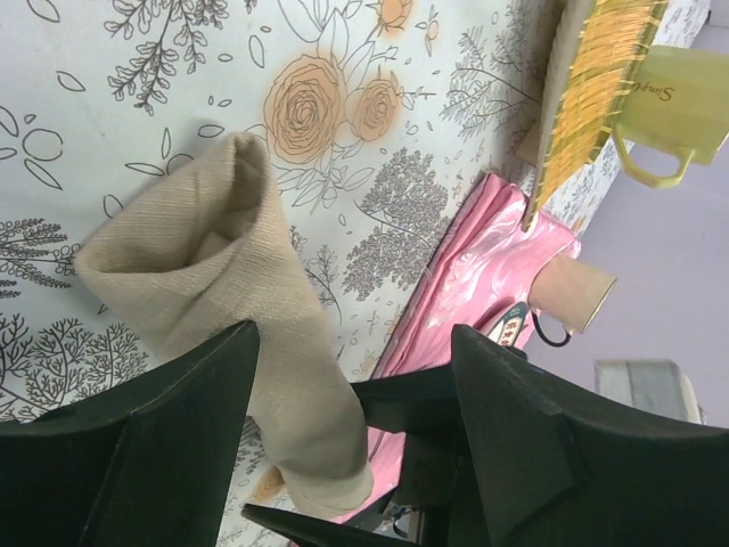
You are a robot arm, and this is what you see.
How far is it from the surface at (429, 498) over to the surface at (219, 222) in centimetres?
16 centimeters
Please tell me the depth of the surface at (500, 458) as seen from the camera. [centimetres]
10 centimeters
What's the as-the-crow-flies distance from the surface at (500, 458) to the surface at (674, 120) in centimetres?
38 centimeters
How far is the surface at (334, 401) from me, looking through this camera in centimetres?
19 centimeters
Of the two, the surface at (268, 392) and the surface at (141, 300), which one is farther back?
The surface at (268, 392)
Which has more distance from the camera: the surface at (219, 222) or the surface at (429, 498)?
The surface at (429, 498)
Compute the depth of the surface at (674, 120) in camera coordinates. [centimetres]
36 centimeters
